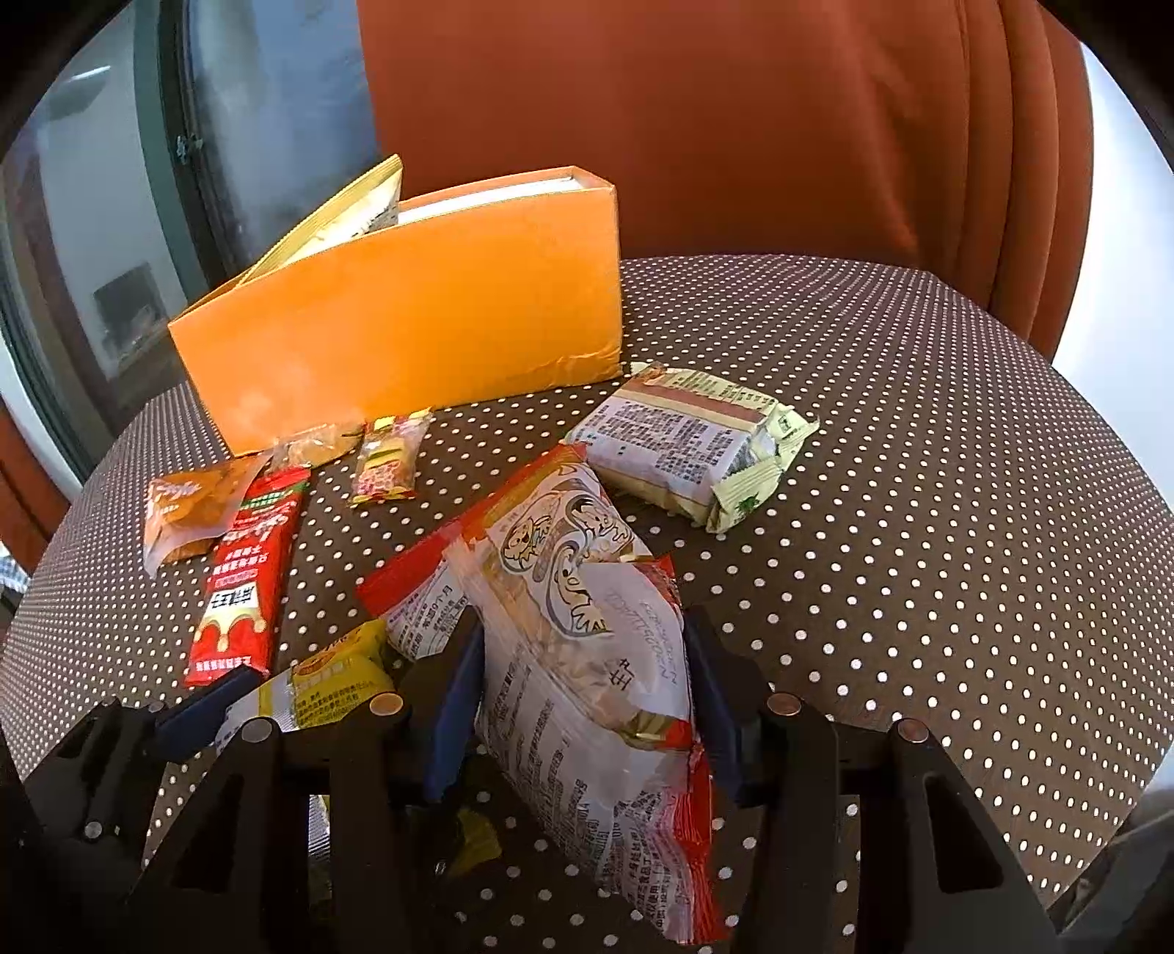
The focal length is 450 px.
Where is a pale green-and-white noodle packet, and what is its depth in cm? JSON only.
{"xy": [694, 444], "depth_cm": 16.9}
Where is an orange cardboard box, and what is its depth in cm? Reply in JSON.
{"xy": [412, 330], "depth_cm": 21.0}
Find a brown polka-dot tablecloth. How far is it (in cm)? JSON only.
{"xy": [916, 478], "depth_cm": 17.7}
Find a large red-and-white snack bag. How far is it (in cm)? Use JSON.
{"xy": [587, 660], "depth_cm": 8.2}
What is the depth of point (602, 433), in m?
0.183
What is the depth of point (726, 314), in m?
0.309
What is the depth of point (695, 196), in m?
0.379
